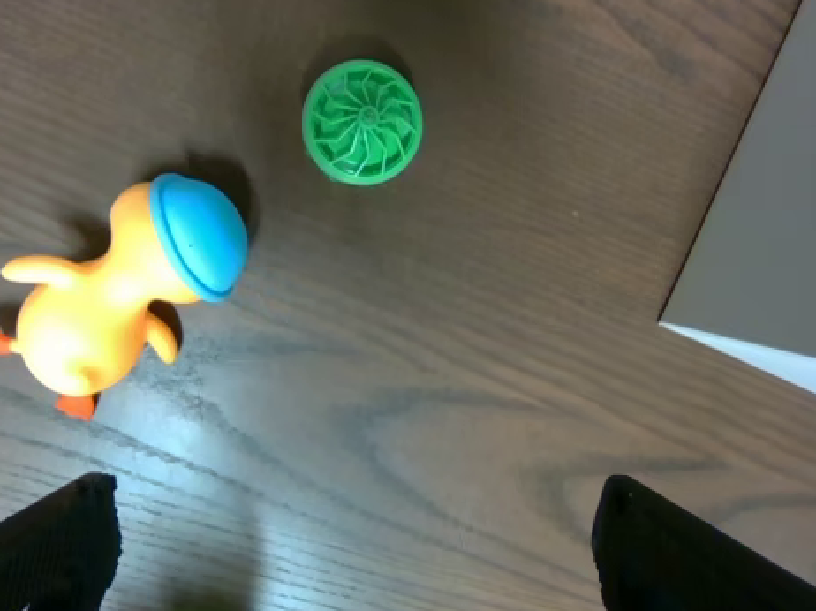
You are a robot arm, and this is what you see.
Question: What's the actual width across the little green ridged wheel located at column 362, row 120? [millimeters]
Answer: 51 mm

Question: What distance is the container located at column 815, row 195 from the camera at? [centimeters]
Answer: 21.4 cm

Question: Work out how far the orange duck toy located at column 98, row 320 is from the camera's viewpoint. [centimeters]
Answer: 22.2 cm

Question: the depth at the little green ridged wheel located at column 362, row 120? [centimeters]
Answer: 23.8 cm

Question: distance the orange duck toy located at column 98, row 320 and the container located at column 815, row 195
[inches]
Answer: 10.9 in

